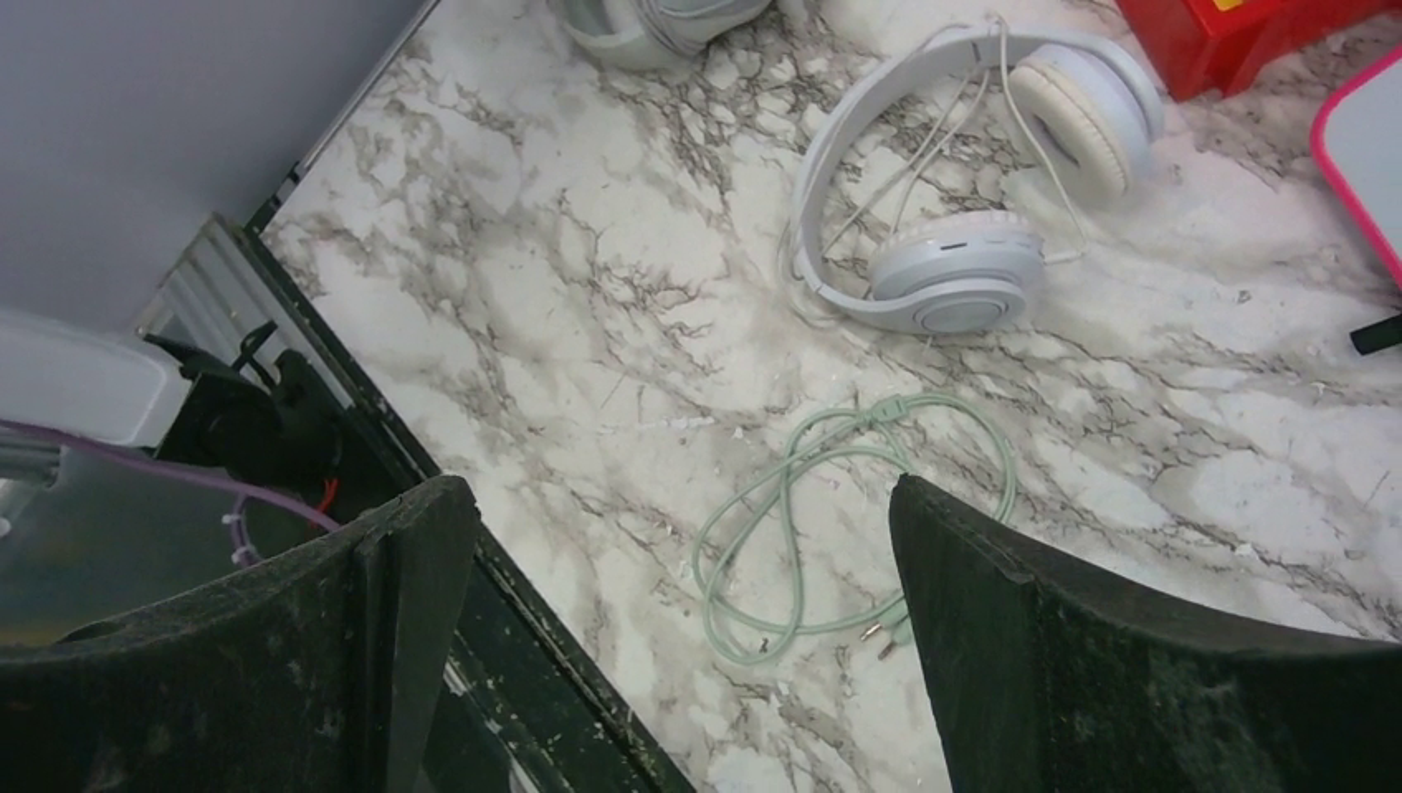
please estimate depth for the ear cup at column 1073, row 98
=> The camera is 14.0 inches from the ear cup at column 1073, row 98.
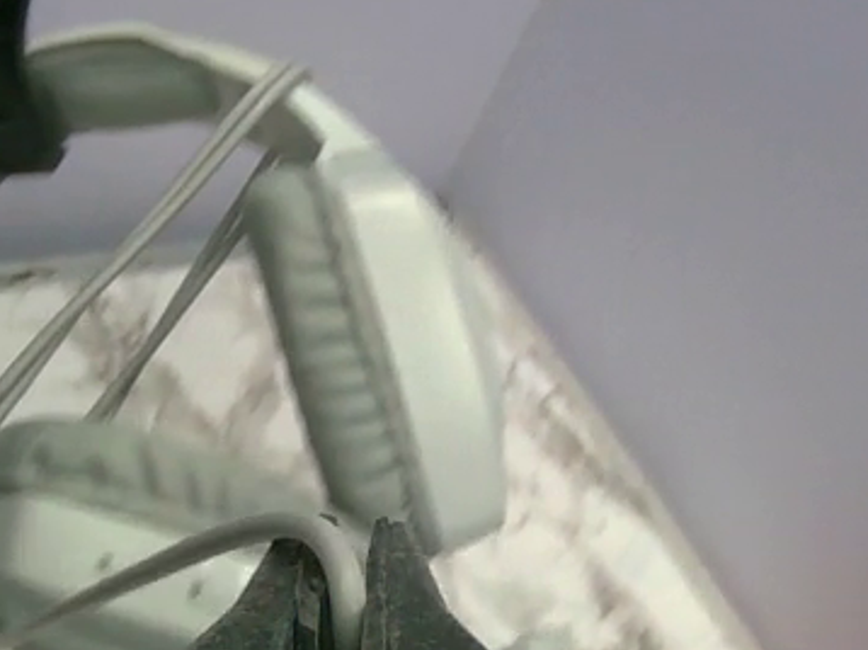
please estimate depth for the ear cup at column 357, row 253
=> The camera is 10.4 inches from the ear cup at column 357, row 253.
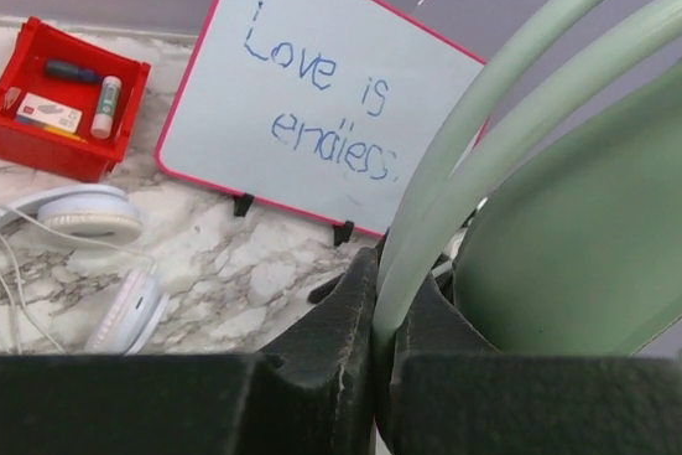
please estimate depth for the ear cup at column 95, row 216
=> The camera is 20.1 inches from the ear cup at column 95, row 216.
